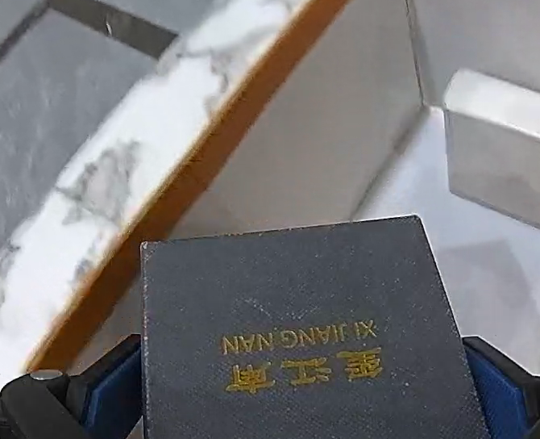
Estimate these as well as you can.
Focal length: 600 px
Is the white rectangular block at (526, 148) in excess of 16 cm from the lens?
Yep
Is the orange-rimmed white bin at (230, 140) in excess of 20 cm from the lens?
Nope
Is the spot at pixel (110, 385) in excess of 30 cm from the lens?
Nope
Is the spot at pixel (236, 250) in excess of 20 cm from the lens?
Nope
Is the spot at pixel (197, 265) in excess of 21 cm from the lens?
Nope
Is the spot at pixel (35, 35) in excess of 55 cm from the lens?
Yep
